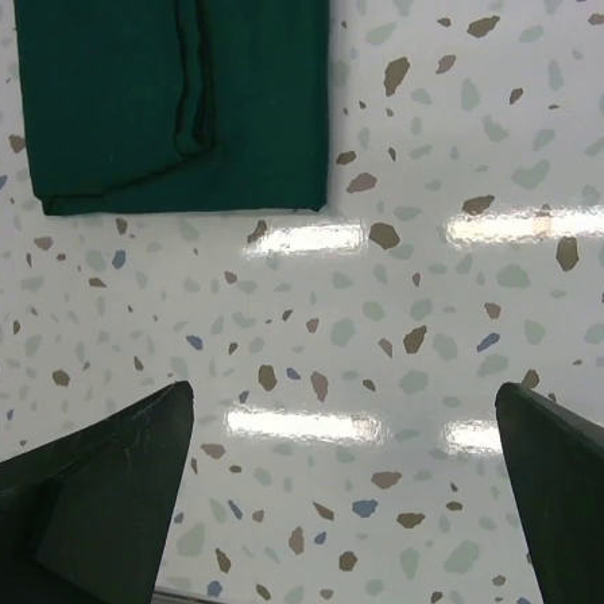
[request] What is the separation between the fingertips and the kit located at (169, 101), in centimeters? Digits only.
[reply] 30.8
